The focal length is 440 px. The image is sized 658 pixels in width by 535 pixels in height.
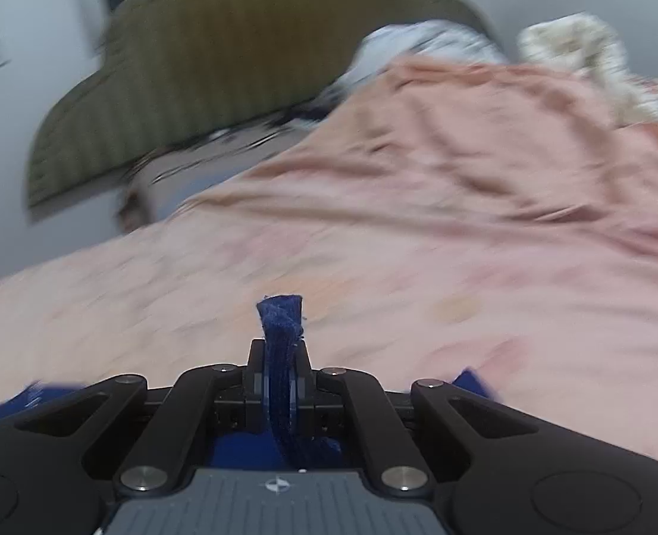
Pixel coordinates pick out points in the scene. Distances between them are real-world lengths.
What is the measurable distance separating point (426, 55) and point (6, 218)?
1361mm

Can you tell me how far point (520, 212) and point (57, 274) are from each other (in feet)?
1.98

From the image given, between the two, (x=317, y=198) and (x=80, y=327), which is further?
(x=317, y=198)

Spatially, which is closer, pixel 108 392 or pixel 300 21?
pixel 108 392

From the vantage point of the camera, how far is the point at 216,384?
0.09 m

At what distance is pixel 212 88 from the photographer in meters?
1.37

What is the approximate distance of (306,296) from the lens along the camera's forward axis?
39.5cm

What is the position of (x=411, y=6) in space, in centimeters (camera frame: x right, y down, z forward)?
(37.5, -107.9, 161.3)

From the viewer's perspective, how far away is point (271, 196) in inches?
23.07

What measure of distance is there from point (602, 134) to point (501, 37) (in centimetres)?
186.5

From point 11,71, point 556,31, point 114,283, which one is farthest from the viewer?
point 11,71

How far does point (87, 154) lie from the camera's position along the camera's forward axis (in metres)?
1.24

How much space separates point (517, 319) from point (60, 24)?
1.51 meters

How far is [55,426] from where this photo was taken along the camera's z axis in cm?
6.6

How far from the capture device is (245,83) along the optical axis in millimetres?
1417

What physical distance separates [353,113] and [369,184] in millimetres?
260

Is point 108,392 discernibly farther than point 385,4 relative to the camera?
No

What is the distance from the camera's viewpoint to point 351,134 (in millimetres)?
717

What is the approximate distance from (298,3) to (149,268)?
129.2cm

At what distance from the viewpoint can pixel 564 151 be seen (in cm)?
48.0

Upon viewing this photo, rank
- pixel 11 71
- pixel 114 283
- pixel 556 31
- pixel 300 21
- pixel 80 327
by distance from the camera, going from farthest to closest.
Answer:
1. pixel 300 21
2. pixel 11 71
3. pixel 556 31
4. pixel 114 283
5. pixel 80 327

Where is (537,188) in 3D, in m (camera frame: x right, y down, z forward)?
(0.221, -0.079, 0.426)

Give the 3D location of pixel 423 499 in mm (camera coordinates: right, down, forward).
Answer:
(14, 33, 57)
